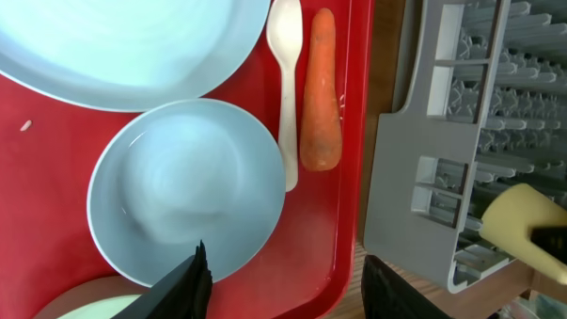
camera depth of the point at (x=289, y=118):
25.3 cm
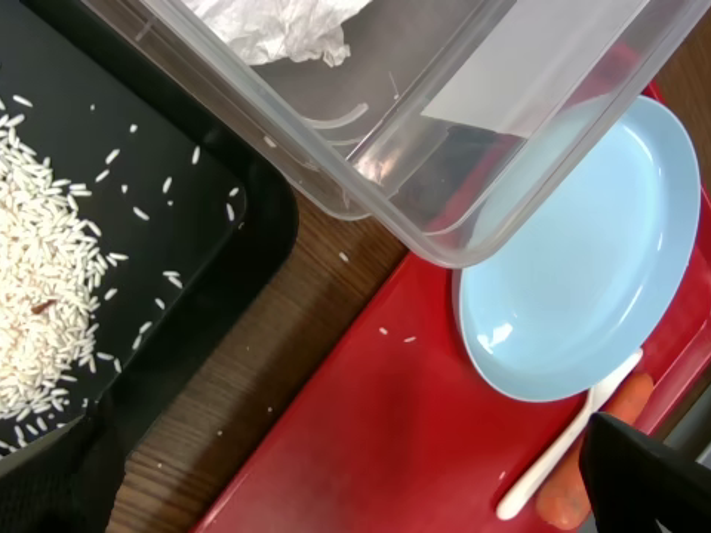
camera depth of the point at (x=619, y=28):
14.2 cm
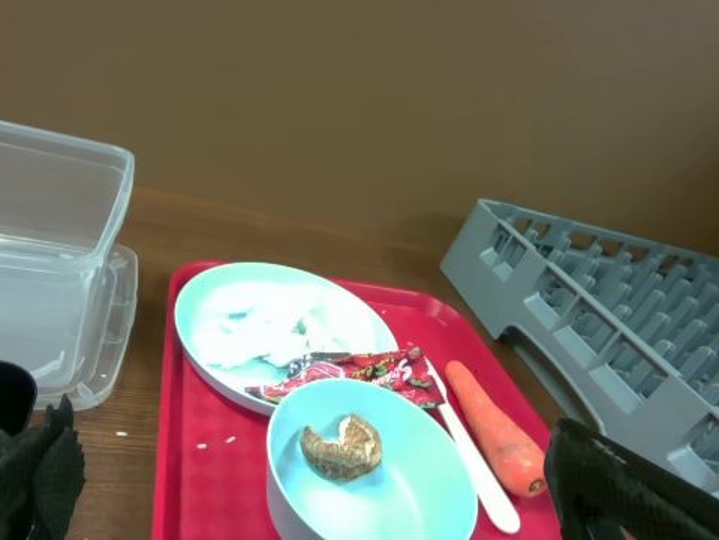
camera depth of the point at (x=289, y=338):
40.5 cm
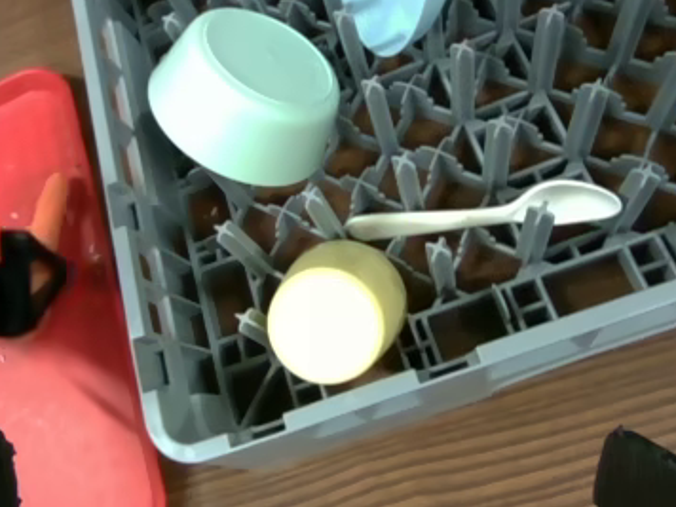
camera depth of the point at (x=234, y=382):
39.6 cm
